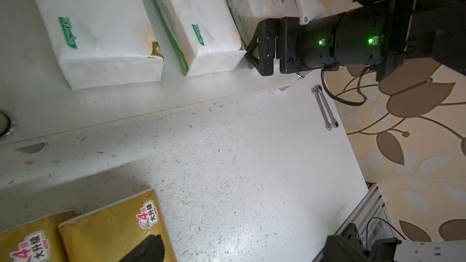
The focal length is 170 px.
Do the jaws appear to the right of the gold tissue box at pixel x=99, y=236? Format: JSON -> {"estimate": true}
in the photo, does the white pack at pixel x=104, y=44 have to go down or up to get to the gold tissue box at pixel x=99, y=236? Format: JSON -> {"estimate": "down"}
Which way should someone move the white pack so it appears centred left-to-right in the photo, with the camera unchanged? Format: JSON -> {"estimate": "right"}
